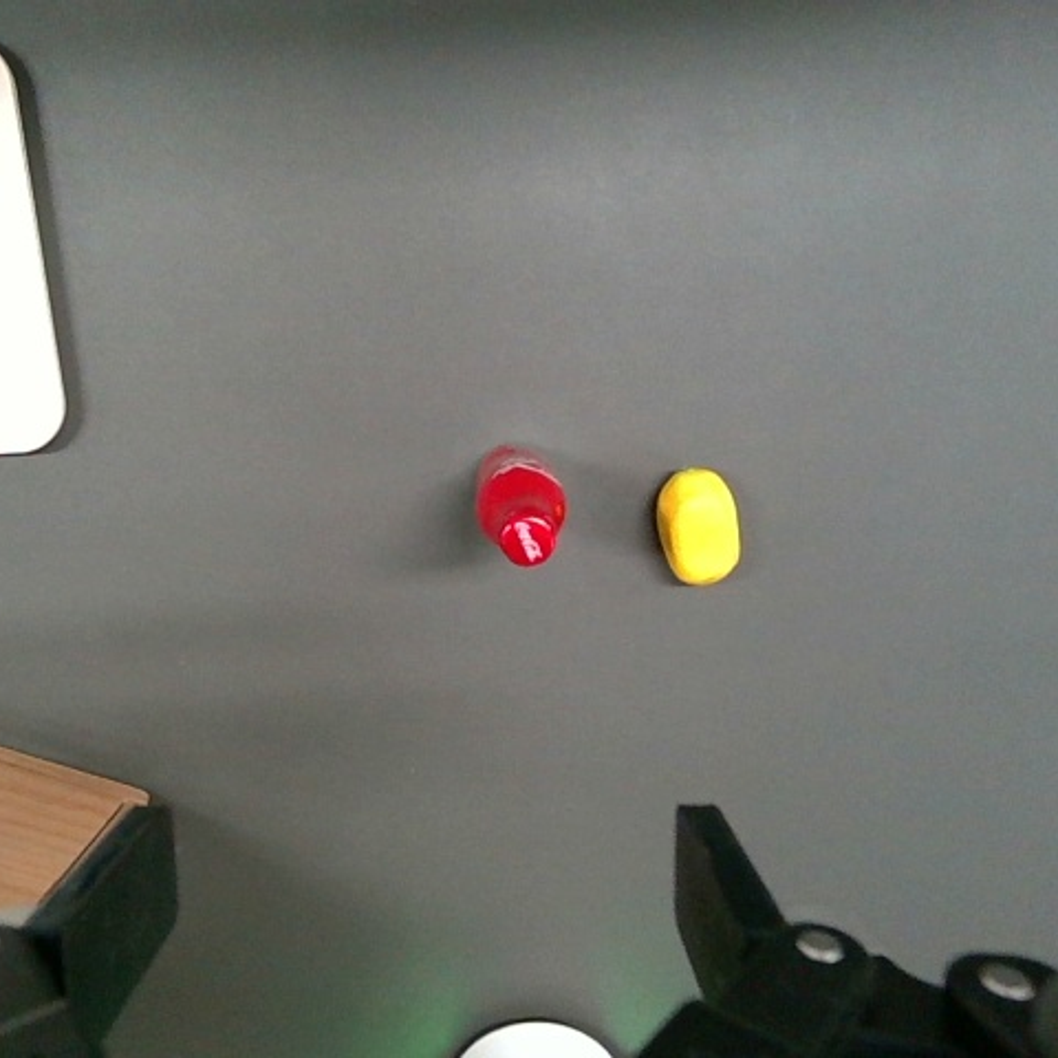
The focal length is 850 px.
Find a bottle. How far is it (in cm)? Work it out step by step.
Pixel: (519, 490)
Opposite edges: (477, 505), (565, 505)
Apparent size = 565 − 477 = 88 px
Actual size ≈ 5.0 cm
Distance = focal length × actual size ÷ apparent size = 850 × 5.0 ÷ 88 = 48.3 cm
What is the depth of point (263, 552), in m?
0.612
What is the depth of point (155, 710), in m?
0.639
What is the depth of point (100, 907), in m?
0.116
